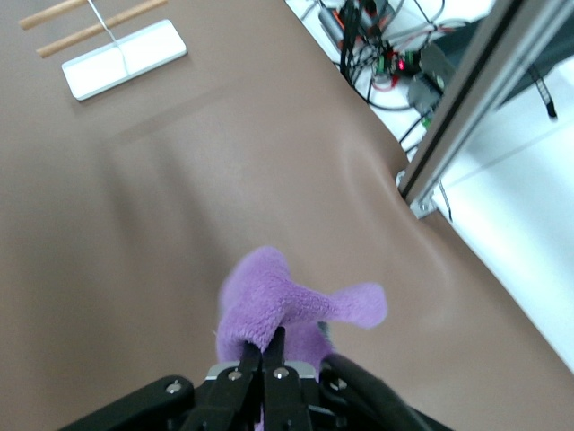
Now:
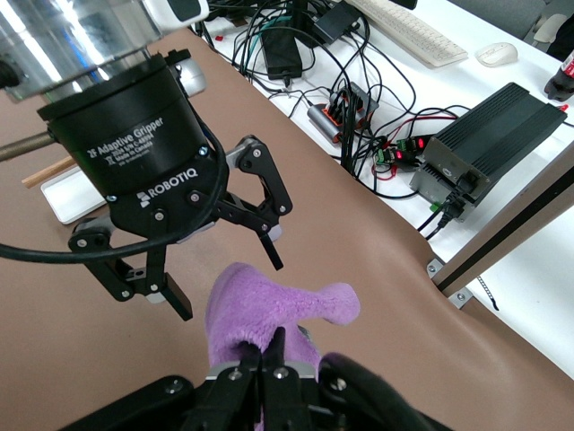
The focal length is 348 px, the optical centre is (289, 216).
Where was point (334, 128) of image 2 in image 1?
[341, 33]
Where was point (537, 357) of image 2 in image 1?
[485, 274]
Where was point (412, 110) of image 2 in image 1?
[434, 22]
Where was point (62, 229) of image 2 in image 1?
[76, 105]
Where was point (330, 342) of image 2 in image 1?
[285, 228]
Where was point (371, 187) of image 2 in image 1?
[365, 96]
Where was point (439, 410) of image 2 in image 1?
hidden
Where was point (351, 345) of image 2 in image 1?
[303, 233]
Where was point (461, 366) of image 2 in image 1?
[404, 268]
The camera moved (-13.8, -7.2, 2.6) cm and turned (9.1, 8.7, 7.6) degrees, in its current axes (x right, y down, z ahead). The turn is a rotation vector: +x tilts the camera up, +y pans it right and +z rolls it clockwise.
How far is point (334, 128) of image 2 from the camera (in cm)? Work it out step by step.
In image 1: (341, 33)
Lens distortion: small
Corrected for the turn = (341, 33) rotated by (-9.1, -8.7, -7.6) degrees = (267, 98)
Shift in x = 267 - 334 = -67 px
Pixels from centre = 267 - 289 = -22 px
Depth = (focal length × move right - pixels from centre × move ahead) / shift = (348 × (-13.8) - (-22) × 2.6) / (-67) = (-4802.4 - (-57.2)) / (-67) = -4745.2 / (-67) = 70.8 cm
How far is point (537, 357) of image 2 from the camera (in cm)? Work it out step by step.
In image 1: (485, 274)
Lens distortion: small
Corrected for the turn = (485, 274) rotated by (-9.1, -8.7, -7.6) degrees = (435, 304)
Shift in x = 435 - 537 = -102 px
Pixels from centre = 435 - 289 = 146 px
Depth = (focal length × move right - pixels from centre × move ahead) / shift = (348 × (-13.8) - 146 × 2.6) / (-102) = (-4802.4 - 379.6) / (-102) = -5182 / (-102) = 50.8 cm
